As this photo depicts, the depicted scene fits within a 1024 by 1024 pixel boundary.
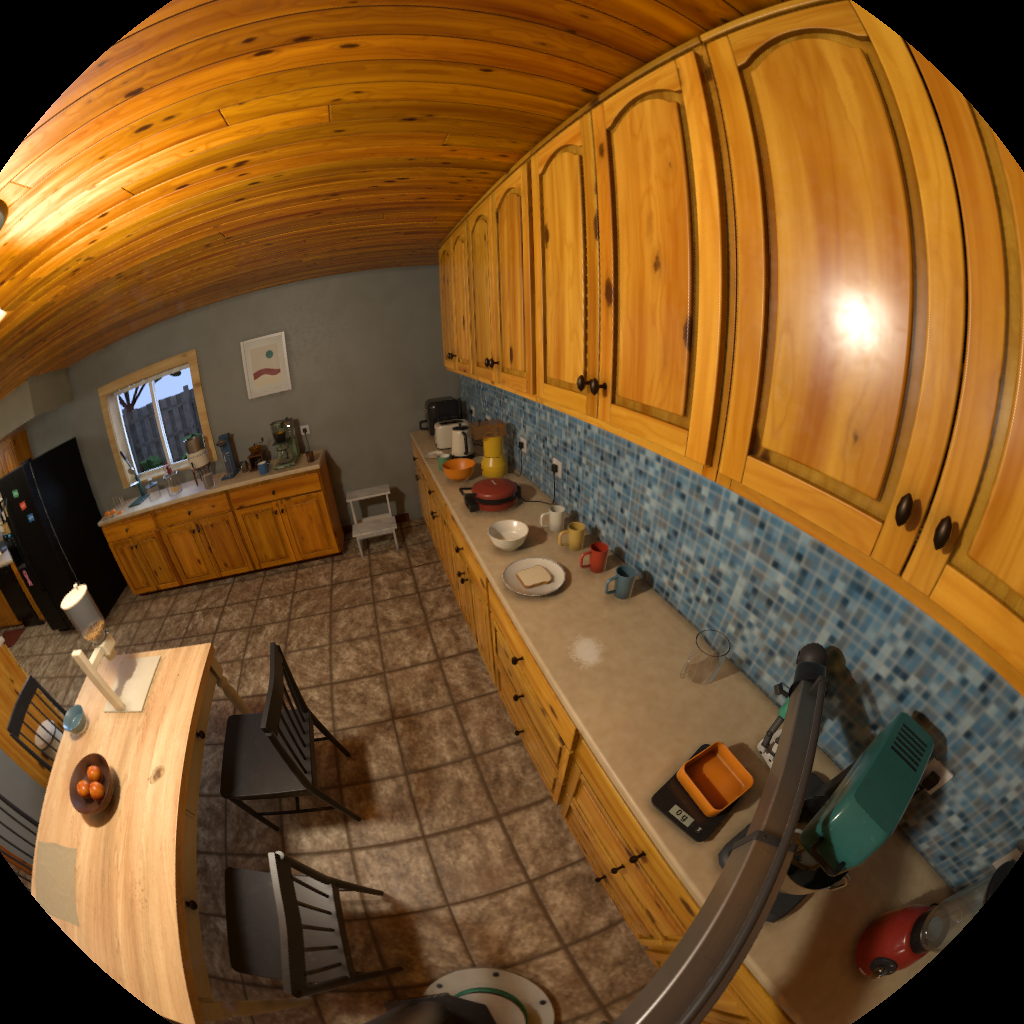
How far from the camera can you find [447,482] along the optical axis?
7.196 feet

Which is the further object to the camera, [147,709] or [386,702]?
[386,702]

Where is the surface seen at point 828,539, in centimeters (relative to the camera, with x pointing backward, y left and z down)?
(-40.2, -46.3, 4.0)

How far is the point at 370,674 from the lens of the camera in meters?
1.977

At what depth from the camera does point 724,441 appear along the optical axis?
56.8 centimetres

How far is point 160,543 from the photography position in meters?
2.246

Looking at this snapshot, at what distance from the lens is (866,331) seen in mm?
265

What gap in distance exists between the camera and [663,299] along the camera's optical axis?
1.912 feet

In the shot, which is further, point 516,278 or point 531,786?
point 531,786

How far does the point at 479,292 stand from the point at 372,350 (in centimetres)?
177.5

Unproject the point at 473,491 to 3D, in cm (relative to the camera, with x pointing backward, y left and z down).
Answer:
(-183.6, 19.2, -10.2)

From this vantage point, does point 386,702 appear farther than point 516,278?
Yes

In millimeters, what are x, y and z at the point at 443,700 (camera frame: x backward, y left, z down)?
(-1838, 378, 1039)

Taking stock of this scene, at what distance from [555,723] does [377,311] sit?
3.193 m

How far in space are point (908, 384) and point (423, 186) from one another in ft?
5.368

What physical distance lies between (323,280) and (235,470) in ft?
5.909

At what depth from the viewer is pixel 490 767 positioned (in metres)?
1.478

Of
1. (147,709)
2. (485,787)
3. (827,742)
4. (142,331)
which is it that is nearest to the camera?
(827,742)

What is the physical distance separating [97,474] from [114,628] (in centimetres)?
155.4

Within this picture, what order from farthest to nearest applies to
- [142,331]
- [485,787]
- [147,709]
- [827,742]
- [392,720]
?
[142,331], [392,720], [485,787], [147,709], [827,742]

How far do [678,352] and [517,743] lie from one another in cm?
178.5

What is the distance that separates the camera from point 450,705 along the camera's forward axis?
181.0 centimetres

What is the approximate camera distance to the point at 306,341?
8.485 ft
